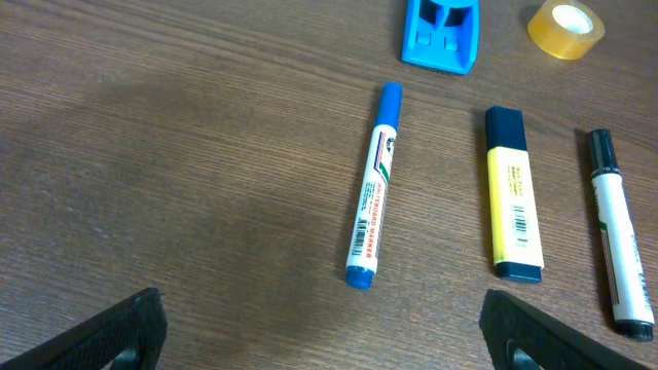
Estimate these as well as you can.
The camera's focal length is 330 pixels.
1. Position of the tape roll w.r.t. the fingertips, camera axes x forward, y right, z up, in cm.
17.6, 19.7, 16.2
